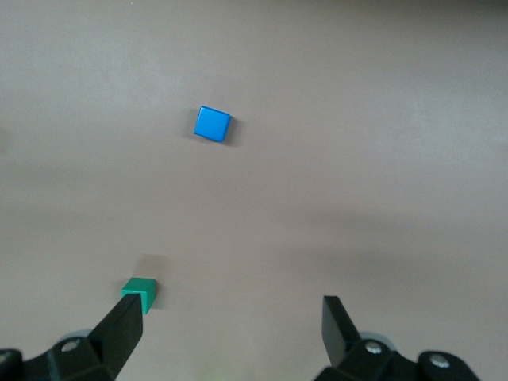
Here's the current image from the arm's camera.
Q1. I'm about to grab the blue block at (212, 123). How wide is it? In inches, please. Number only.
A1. 2

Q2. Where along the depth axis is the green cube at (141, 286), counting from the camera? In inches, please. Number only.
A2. 24

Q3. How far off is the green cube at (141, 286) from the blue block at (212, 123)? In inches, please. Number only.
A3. 14

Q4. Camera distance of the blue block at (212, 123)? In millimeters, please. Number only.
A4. 501

